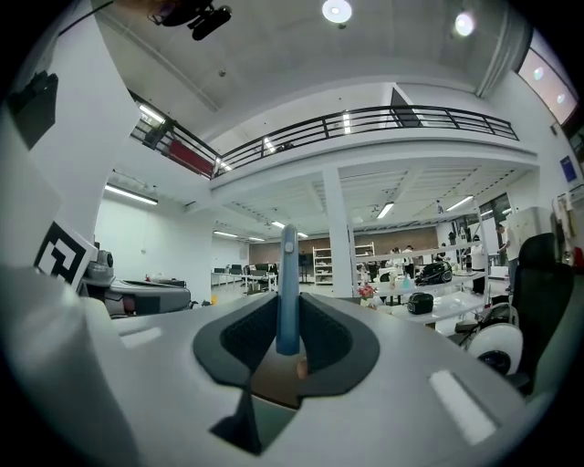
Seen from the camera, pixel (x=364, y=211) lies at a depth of 3.649 m.
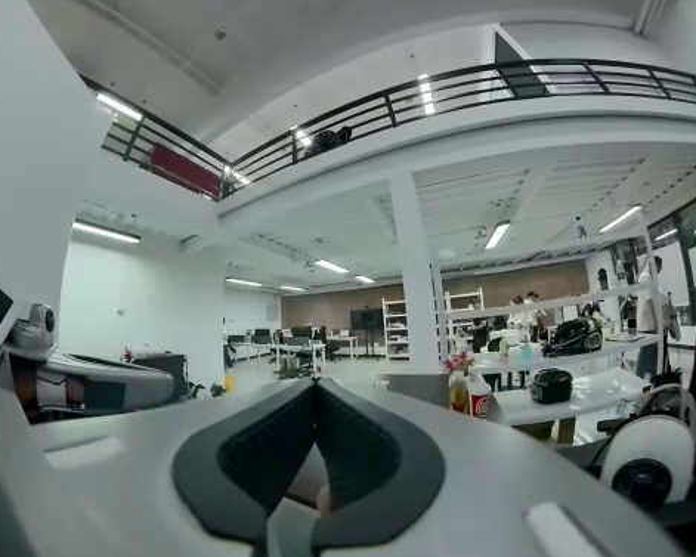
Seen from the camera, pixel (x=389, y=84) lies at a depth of 3.801 m.
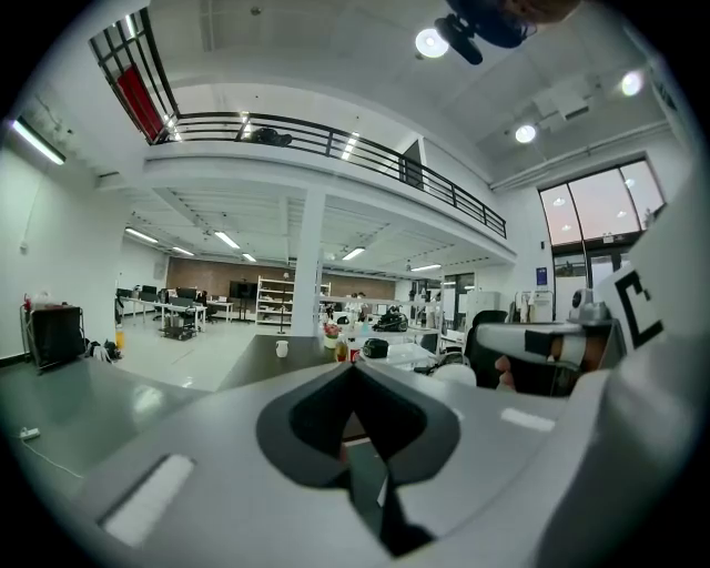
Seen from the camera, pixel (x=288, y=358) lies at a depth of 0.944 m.
